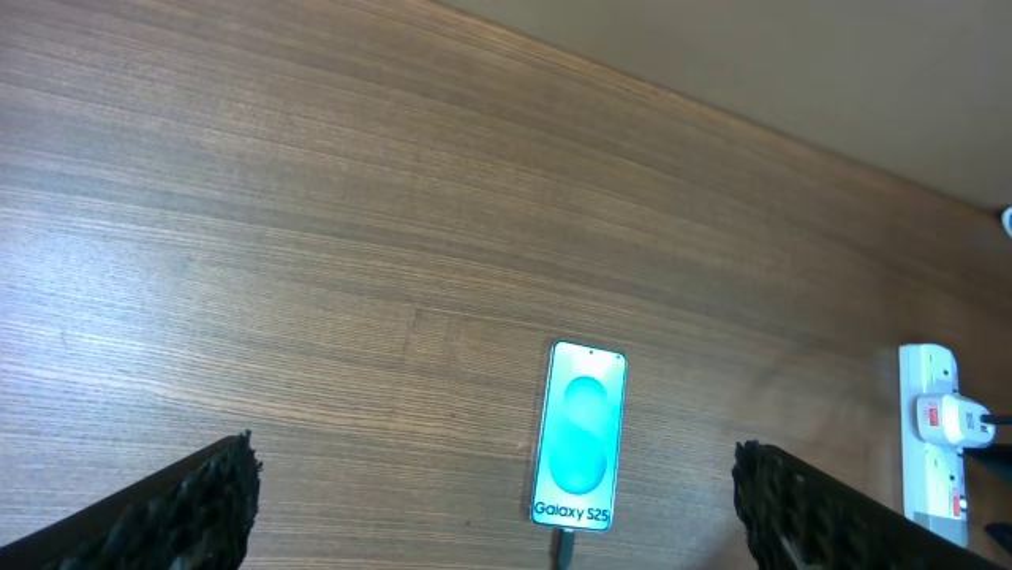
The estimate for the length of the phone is 145 millimetres.
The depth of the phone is 431 millimetres.
